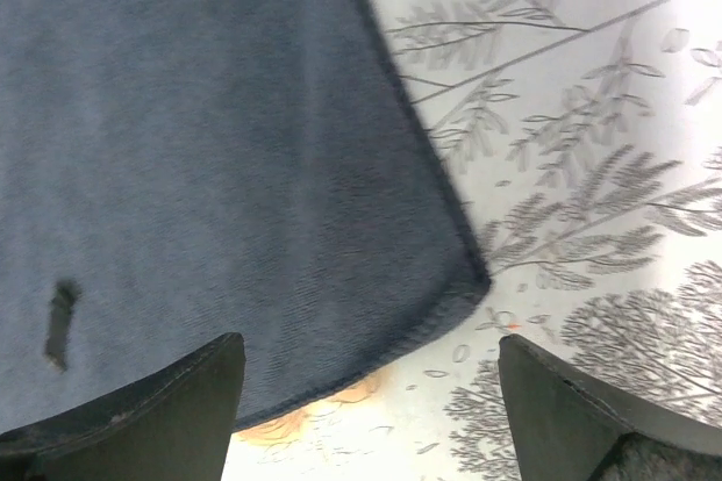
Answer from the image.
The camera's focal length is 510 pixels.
I need to move sideways to line up with the grey cloth located at (164, 151), and the move is 3.0 inches to the left.
To be level with the grey cloth located at (164, 151), the gripper must still advance 2.9 inches.
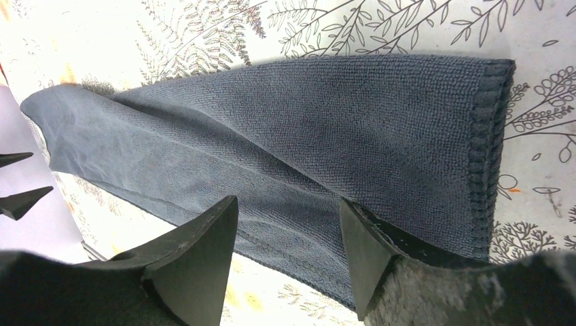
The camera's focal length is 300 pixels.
I need to move sideways to line up with the grey cloth located at (373, 129), and the move is 1.4 inches to the right.
To be level with the floral cloth located at (109, 44), the gripper must still advance 6.5 inches.
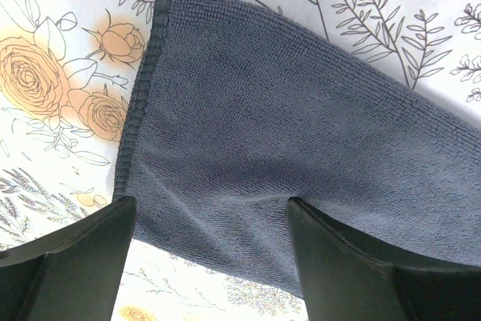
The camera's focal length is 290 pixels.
I need to move sideways to line up with the grey cloth located at (268, 121), and the move is 1.0 inches to the right.
To be level with the floral cloth located at (34, 60), the gripper must still advance 1.7 inches.
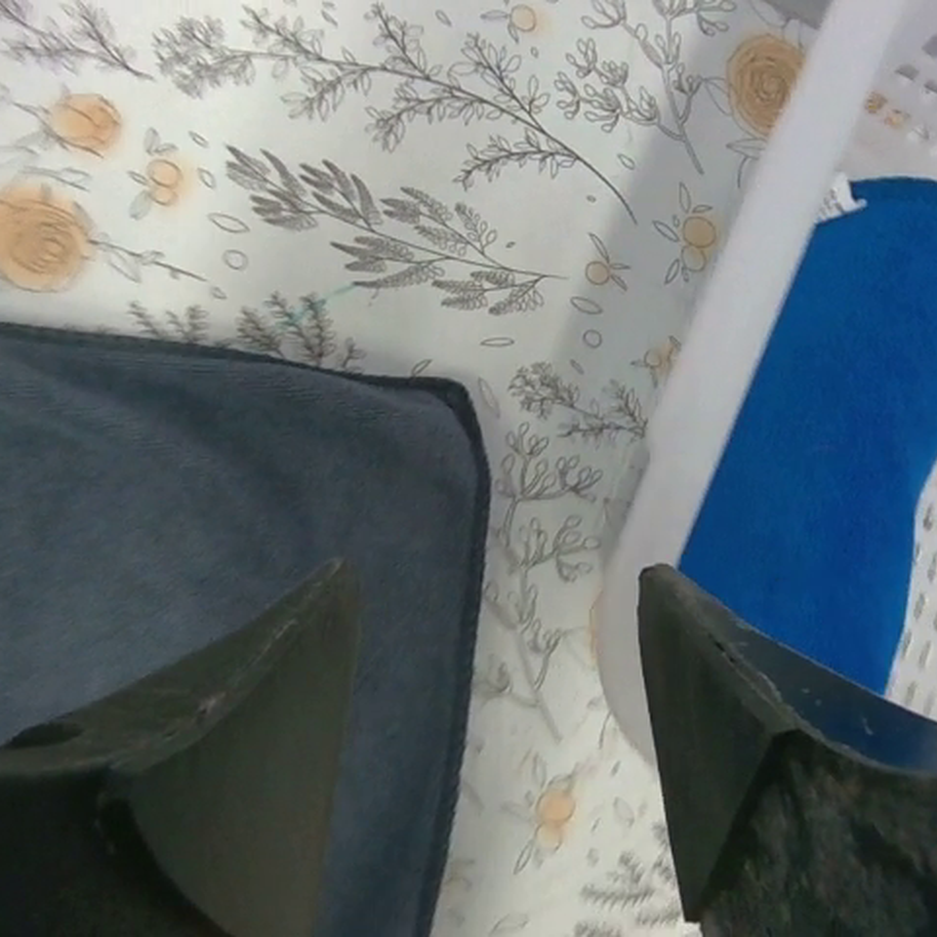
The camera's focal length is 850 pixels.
I need to move sideways to line up with the blue cloth located at (801, 537), and the move is 3.1 inches to the right.
To be level with the blue cloth located at (801, 537), the gripper must still advance 1.9 inches.
